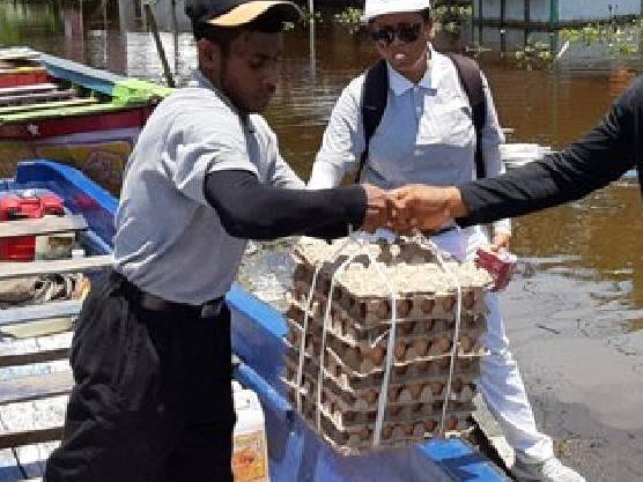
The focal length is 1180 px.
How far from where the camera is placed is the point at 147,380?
9.06 feet

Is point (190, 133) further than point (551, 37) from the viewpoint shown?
No

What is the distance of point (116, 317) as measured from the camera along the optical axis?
279 cm

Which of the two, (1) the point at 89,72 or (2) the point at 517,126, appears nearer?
(1) the point at 89,72

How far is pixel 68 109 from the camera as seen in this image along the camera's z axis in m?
10.0

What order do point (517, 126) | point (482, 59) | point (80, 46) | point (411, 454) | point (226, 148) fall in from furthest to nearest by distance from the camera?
point (80, 46), point (482, 59), point (517, 126), point (411, 454), point (226, 148)

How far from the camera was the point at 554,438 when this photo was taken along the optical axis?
570cm

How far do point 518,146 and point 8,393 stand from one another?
18.6 ft

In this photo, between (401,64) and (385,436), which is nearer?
(385,436)

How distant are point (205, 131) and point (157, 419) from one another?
2.28 ft

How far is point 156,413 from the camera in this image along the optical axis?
278cm

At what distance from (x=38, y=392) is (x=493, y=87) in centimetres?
1357

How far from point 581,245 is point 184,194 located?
21.8 feet

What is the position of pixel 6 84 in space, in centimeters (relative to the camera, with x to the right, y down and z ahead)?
(-317, -157, 1207)

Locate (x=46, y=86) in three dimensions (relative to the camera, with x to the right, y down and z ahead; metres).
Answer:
(-2.73, -1.54, 11.92)

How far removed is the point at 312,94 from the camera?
17.9 m

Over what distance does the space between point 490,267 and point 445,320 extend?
0.94 m

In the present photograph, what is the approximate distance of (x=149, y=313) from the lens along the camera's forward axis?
109 inches

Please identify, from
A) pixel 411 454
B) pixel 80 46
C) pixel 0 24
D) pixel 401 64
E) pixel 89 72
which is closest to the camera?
pixel 411 454

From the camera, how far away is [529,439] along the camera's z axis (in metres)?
4.49

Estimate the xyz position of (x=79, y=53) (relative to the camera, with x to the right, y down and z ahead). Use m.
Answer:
(-4.79, -3.71, 23.69)

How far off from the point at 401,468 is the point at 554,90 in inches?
555

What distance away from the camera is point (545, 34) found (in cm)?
2319
